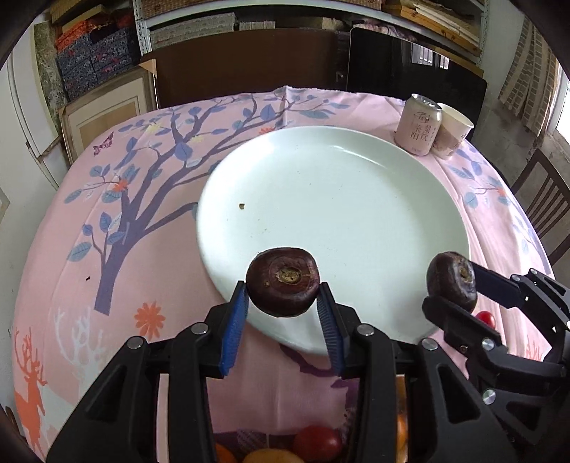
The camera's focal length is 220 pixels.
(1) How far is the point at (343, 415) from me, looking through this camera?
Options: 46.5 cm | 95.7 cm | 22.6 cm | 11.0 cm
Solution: 11.0 cm
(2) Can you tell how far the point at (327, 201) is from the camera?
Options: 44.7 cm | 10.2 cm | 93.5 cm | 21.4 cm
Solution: 21.4 cm
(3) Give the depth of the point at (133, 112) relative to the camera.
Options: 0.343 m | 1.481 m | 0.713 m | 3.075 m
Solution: 0.713 m
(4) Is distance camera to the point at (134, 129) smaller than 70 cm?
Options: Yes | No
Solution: Yes
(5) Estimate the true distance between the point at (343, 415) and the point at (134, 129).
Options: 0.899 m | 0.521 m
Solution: 0.521 m
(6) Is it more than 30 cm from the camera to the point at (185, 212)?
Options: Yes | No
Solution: No
